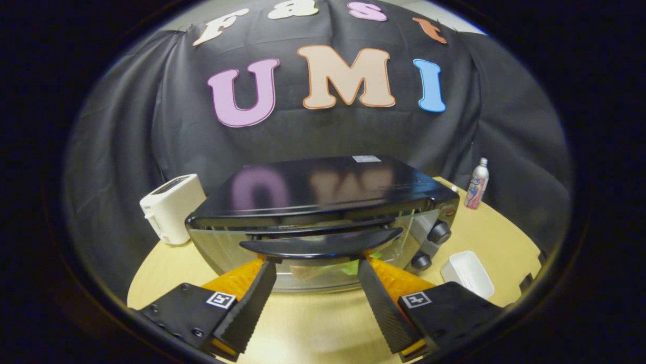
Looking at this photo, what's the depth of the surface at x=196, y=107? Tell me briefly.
Along the camera's viewing axis, the surface at x=196, y=107 is 50.3 cm out.

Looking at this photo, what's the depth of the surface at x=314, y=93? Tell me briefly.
Along the camera's viewing axis, the surface at x=314, y=93 is 53.8 cm out.

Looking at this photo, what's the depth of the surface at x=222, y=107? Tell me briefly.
Along the camera's viewing axis, the surface at x=222, y=107 is 52.4 cm out.

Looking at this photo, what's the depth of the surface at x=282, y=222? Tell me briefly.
Along the camera's viewing axis, the surface at x=282, y=222 is 14.7 cm out.

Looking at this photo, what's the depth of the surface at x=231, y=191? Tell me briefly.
Along the camera's viewing axis, the surface at x=231, y=191 is 20.3 cm out.

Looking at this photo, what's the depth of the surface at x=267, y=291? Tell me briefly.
Along the camera's viewing axis, the surface at x=267, y=291 is 9.6 cm out.

